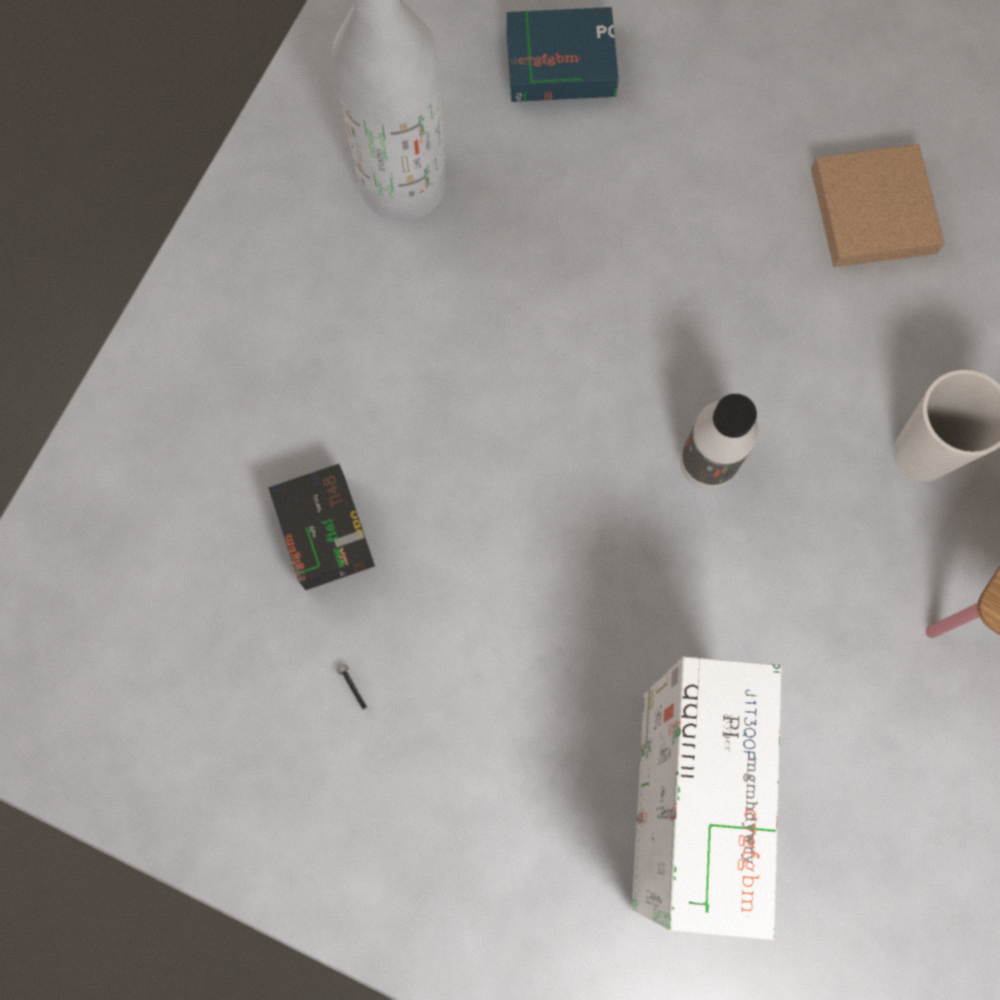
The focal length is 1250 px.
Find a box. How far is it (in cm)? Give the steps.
Location: (561, 54)
Edges: (508, 57), (615, 51)
Size in the image = sqrt((615 - 508)**2 + (57 - 51)**2) = 107 px
True size ~ 9.3 cm
Depth = focal length * true size / size in the image = 1250 * 9.3 / 107 = 108.6 cm
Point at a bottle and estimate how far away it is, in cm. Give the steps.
Location: (719, 442)
Edges: (693, 427), (747, 454)
Size in the image = sqrt((747 - 693)**2 + (454 - 427)**2) = 60 px
True size ~ 4.5 cm
Depth = focal length * true size / size in the image = 1250 * 4.5 / 60 = 93.8 cm
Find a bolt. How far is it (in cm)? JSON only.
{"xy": [351, 685], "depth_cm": 96.8}
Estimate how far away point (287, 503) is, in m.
0.973
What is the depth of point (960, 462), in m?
0.940
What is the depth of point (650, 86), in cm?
111.3
